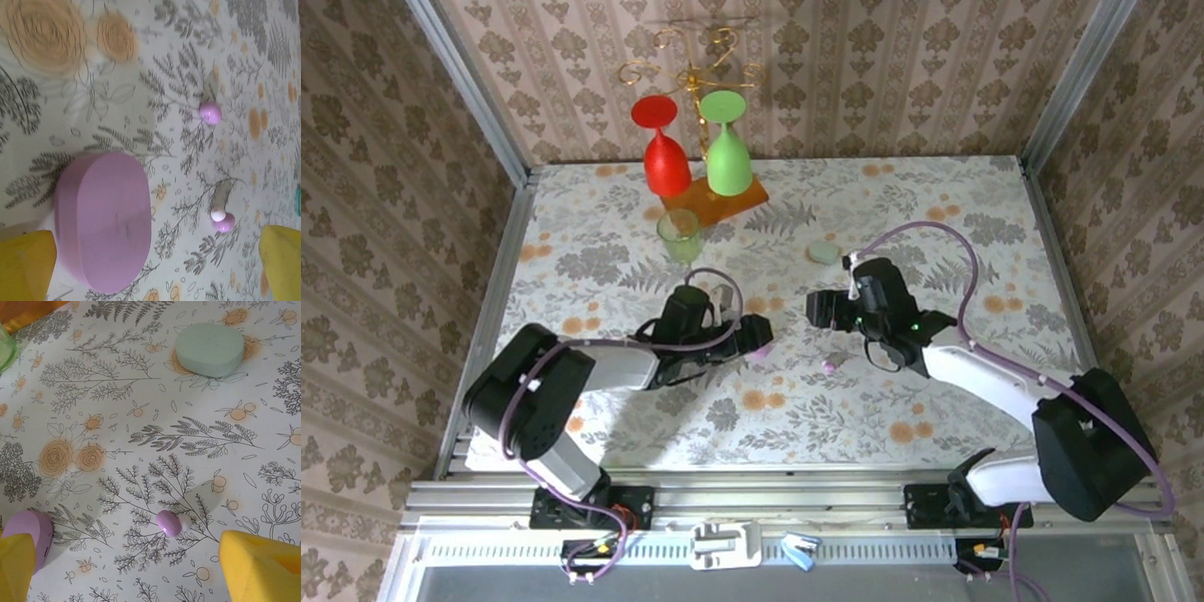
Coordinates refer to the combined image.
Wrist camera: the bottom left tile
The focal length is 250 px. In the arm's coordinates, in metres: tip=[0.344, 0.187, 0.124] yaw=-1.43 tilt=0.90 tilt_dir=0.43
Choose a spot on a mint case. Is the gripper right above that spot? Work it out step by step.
Mint case: at (210, 348)
Going straight down, the gripper lands at: (175, 549)
Error right in the picture ≈ 0.052 m
Error up in the picture ≈ 0.157 m
Picture right, in the arm's axes = (cos(yaw), sin(yaw)) = (cos(-1.43), sin(-1.43)) = (0.140, -0.990)
Picture up, in the arm's axes = (-sin(yaw), cos(yaw)) = (0.990, 0.140)
Move = error right × picture right + error up × picture up = 0.052 × (0.140, -0.990) + 0.157 × (0.990, 0.140) = (0.163, -0.029) m
Target = tip + move = (0.344, 0.187) + (0.163, -0.029) = (0.507, 0.158) m
Length of the move = √(0.163² + (-0.029)²) = 0.166 m
Lined up (within 0.02 m)? 0.166 ≥ 0.02, so no
